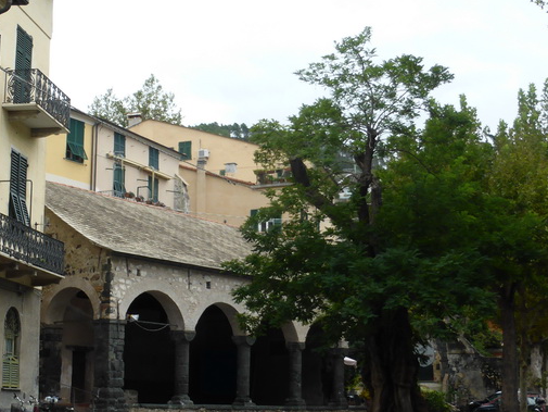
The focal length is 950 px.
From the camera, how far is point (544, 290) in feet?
82.8

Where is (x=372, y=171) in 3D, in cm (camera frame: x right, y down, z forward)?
(213, -75, 2092)

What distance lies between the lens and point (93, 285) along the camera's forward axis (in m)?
25.9

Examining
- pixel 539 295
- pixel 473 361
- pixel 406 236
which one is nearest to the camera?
pixel 406 236

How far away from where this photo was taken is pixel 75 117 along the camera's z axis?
37.7 m

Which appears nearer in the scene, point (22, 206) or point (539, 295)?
point (22, 206)

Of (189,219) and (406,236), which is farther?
(189,219)

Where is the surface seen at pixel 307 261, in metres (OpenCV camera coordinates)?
(0.67, 1.12, 19.37)

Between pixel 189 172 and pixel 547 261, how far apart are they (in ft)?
72.6

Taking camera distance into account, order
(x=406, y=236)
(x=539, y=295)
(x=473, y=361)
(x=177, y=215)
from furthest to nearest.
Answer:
(x=473, y=361)
(x=177, y=215)
(x=539, y=295)
(x=406, y=236)

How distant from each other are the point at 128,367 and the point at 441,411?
1428 centimetres

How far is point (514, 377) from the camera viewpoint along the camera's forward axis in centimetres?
3506

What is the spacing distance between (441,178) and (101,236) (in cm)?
1114

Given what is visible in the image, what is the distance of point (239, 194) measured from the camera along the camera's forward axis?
5031 cm

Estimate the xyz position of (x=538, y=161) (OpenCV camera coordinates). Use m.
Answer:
(9.29, -1.56, 34.49)

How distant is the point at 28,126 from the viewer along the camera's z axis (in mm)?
21061

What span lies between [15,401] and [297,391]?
629 inches

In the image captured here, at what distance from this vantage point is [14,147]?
67.6 ft

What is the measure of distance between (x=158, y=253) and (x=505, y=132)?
62.2 ft

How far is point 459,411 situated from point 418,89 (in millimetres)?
27045

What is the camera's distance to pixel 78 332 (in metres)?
29.1

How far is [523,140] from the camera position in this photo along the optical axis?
37.2 metres

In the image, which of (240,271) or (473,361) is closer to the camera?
(240,271)
